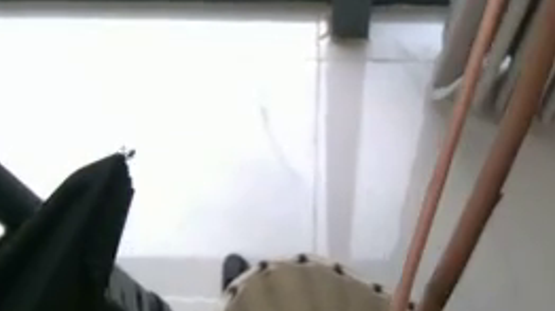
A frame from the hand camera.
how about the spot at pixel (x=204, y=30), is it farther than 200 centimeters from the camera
No
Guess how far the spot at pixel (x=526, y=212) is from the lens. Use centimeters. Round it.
105
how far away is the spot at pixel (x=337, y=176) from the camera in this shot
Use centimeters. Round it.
108
